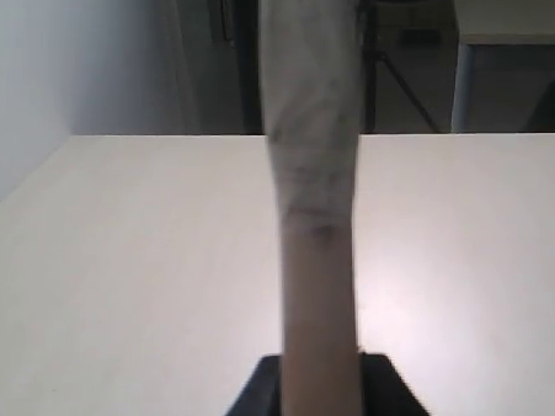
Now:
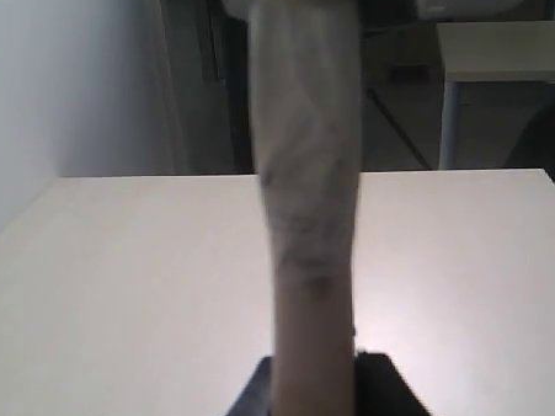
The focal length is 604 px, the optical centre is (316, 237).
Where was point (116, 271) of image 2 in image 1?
[129, 230]
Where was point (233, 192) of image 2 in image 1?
[244, 153]
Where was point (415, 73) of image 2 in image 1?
[428, 35]
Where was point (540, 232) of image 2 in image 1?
[554, 196]
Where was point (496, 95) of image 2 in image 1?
[511, 59]
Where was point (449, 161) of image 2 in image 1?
[461, 125]
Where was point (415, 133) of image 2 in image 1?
[427, 97]
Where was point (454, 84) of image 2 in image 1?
[469, 46]
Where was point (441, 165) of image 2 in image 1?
[452, 129]
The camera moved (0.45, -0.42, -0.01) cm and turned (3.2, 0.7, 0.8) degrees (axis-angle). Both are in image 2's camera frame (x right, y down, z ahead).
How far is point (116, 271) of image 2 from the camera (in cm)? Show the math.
Same point in image 1: (129, 230)
Lens distortion: small
Without the rotation = (129, 230) rotated by (-3.2, -0.7, -0.8) degrees = (121, 266)
Disparity in x = 121 − 116 = 5 px, too small to triangulate
Depth by eye ≈ 64.4 cm
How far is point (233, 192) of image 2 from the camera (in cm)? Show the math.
Same point in image 1: (244, 153)
Lens distortion: small
Without the rotation = (244, 153) rotated by (-3.2, -0.7, -0.8) degrees = (236, 188)
Disparity in y = 188 − 192 = -4 px, too small to triangulate
Depth by eye ≈ 82.7 cm
